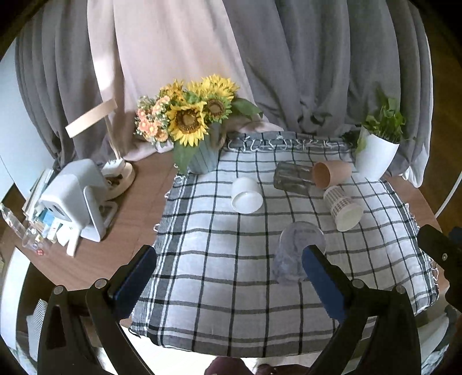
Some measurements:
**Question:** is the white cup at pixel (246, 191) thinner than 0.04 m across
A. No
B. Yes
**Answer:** A.

